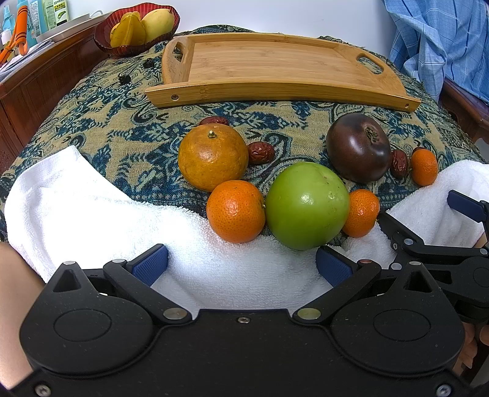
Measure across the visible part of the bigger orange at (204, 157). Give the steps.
Real size: about 5.2 cm
Endpoints: (179, 169), (244, 141)
Size in pixels = sqrt((244 - 179)^2 + (169 - 141)^2) = 71 px
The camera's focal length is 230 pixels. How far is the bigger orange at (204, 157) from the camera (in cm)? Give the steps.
Distance = focal length * real size / size in pixels = 230 * 5.2 / 71 = 16.8 cm
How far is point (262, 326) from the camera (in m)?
0.06
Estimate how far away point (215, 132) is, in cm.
15.9
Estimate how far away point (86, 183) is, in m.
0.18
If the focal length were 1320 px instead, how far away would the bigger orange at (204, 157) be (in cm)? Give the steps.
Distance = focal length * real size / size in pixels = 1320 * 5.2 / 71 = 96.7 cm
